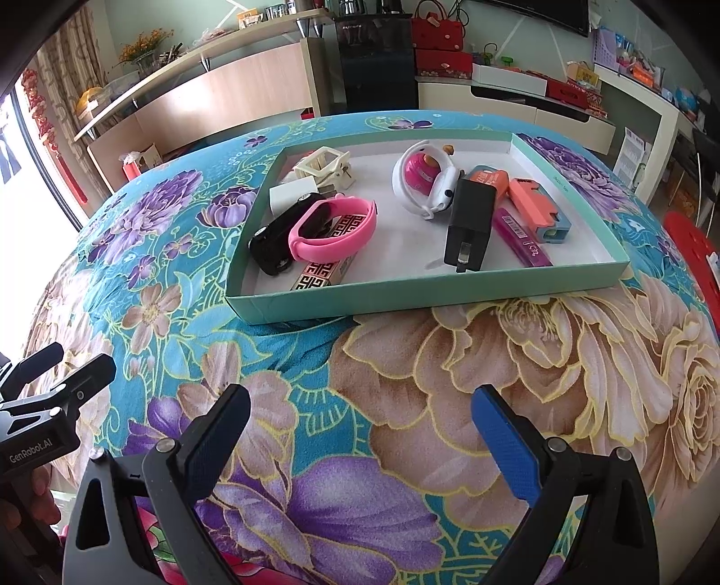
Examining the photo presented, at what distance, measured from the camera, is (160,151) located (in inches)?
47.66

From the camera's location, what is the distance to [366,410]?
0.438ft

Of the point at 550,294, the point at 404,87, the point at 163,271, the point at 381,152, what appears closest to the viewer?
the point at 550,294

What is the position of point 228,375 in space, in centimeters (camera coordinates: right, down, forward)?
(-8.0, 4.1, 15.3)

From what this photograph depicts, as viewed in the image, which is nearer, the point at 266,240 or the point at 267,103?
the point at 266,240

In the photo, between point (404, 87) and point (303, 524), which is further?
point (404, 87)

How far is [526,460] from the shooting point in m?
0.061

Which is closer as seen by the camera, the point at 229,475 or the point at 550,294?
the point at 229,475

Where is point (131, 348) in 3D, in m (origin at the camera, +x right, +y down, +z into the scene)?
(-0.193, 0.033, 0.173)

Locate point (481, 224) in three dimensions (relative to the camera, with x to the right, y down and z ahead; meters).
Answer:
(0.074, -0.051, 0.148)

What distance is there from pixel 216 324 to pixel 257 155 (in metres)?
0.285

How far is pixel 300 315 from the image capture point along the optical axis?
16.7 cm

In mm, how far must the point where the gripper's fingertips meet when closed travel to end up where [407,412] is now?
28

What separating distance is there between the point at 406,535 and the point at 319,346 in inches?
4.50

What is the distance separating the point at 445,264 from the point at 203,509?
0.219 meters

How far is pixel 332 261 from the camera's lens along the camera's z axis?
6.77 inches

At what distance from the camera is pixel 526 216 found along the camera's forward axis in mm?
188

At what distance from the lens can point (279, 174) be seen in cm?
26.6

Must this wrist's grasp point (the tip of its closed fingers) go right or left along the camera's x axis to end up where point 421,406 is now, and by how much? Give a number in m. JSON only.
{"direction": "right", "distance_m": 0.031}

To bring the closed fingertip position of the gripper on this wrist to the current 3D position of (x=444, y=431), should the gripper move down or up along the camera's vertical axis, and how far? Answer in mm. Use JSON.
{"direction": "down", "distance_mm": 24}

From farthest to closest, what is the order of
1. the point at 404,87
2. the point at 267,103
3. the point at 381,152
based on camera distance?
the point at 267,103 > the point at 404,87 > the point at 381,152

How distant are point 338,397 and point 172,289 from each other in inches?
7.17

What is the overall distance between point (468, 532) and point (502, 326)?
0.385 feet

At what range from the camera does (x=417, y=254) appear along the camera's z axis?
190 millimetres

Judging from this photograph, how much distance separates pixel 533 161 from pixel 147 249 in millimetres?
461

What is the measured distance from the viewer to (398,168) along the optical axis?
0.182 meters

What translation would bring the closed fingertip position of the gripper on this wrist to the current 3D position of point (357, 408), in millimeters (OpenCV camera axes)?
(-2, 14, 5)
